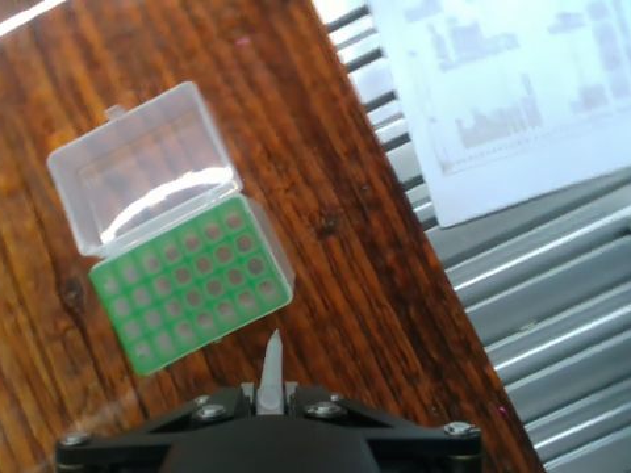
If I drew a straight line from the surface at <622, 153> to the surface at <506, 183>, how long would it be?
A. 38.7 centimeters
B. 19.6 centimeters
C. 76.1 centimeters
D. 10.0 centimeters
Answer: D. 10.0 centimeters
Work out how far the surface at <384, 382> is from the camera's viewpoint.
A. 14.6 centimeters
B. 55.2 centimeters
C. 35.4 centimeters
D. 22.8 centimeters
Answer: B. 55.2 centimeters
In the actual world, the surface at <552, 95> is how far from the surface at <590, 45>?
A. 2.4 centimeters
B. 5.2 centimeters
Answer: B. 5.2 centimeters
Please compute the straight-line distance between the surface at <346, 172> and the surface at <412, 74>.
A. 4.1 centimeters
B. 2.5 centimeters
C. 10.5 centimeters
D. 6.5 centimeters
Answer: C. 10.5 centimeters
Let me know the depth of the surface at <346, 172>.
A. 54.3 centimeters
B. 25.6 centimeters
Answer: A. 54.3 centimeters
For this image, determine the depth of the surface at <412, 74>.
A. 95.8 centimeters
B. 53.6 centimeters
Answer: B. 53.6 centimeters
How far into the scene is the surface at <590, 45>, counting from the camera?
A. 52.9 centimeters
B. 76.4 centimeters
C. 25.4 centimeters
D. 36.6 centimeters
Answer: A. 52.9 centimeters
